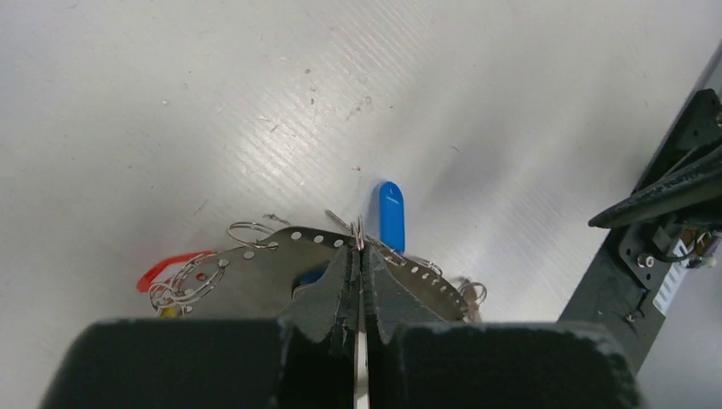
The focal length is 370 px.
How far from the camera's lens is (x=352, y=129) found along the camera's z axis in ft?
0.73

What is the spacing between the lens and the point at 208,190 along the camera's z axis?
0.642ft

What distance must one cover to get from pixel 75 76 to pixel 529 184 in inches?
11.10

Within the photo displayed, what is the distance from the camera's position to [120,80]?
0.580ft

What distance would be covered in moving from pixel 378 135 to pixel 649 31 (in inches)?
10.64

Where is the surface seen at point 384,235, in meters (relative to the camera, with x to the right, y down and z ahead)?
(0.011, 0.016, 0.225)

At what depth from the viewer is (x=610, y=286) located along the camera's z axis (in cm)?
32.0

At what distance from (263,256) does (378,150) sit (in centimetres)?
9.4

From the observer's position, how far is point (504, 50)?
258 millimetres

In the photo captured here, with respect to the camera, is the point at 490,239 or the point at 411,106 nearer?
the point at 411,106

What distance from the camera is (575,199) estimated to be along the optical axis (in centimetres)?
29.6

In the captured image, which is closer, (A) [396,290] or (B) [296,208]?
(A) [396,290]

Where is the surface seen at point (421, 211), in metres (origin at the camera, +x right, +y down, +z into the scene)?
(0.036, 0.002, 0.244)

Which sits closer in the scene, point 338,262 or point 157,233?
point 338,262

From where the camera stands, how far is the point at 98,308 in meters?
0.18

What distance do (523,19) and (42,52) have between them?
28.3 cm

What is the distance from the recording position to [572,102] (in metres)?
0.29
